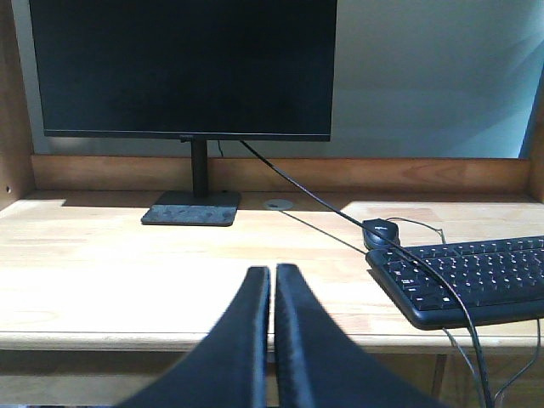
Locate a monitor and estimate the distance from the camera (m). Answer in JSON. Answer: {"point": [183, 64], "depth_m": 0.76}
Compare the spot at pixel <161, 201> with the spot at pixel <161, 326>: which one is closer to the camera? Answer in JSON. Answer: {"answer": "spot at pixel <161, 326>"}
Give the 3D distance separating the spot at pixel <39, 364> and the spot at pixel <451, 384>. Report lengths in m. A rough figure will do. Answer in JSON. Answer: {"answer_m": 0.51}
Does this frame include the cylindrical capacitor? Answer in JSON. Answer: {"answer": false}
